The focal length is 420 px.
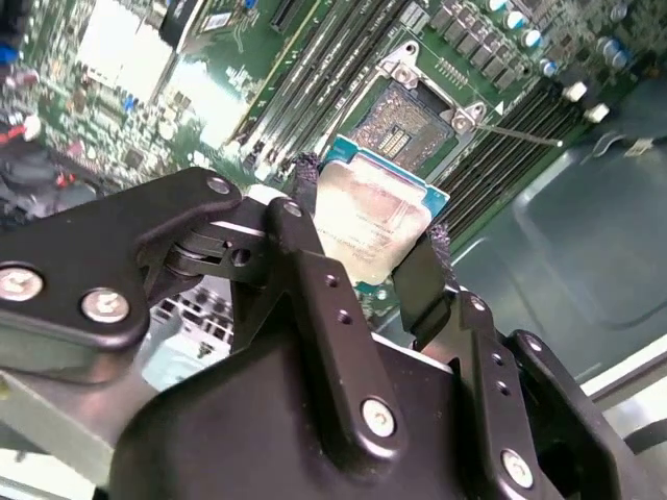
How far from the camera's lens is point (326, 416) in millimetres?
62

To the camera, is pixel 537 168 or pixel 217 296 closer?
pixel 537 168

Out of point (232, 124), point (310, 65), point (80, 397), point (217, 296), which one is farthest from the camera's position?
point (217, 296)

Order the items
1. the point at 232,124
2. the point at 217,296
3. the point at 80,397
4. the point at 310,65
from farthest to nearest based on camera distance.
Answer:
the point at 217,296
the point at 232,124
the point at 310,65
the point at 80,397

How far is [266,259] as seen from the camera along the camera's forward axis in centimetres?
10.6

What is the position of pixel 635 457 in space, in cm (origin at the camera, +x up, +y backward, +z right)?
(-4.4, -8.6, 6.4)

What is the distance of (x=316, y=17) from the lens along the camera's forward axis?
221mm

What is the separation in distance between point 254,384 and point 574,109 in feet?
0.831

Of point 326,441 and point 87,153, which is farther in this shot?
point 87,153

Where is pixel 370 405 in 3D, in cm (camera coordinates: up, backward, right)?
(-2.4, -6.3, 0.6)

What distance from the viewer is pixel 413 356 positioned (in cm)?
9.1

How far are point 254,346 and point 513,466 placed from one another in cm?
4.7

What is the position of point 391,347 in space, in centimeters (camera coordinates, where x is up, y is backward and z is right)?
(-2.1, -8.9, 1.3)

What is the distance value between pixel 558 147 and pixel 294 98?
6.65 inches

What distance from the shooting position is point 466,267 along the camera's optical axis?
28.9 cm

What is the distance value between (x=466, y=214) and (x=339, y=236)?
6.62 inches

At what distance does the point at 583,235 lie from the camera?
0.720 ft

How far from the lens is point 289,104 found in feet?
0.821

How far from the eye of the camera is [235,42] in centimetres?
23.6

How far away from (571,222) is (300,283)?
207mm

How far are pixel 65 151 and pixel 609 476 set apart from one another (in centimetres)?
32.1

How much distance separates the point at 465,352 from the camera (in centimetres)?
9.6
